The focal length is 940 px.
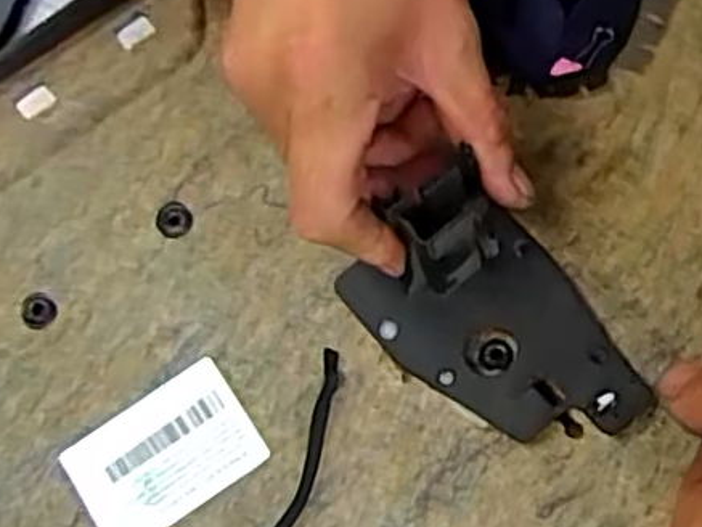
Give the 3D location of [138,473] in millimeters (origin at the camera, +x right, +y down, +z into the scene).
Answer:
(-80, 80, 354)

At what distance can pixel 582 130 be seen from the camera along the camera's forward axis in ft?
1.285

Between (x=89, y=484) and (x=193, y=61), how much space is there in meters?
0.175

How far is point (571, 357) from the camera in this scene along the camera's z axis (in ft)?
1.073

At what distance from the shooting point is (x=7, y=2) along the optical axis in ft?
1.575

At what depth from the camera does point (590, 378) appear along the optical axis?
323 millimetres

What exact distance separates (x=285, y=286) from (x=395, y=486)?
94 mm

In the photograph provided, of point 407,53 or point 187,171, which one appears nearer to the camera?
point 407,53

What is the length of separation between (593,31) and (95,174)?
0.222m

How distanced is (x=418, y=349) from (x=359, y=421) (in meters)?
0.035

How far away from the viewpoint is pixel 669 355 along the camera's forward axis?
33.0 cm

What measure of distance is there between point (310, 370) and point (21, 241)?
128 millimetres

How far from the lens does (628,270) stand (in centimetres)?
35.4

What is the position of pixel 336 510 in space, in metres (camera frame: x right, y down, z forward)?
(-0.005, 0.089, 0.331)

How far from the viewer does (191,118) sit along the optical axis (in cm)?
40.4

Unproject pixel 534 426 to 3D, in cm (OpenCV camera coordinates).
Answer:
(6.5, 5.8, 32.2)

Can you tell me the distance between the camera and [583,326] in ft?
1.081

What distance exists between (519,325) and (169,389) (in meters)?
0.137

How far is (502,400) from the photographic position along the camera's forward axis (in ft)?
1.078
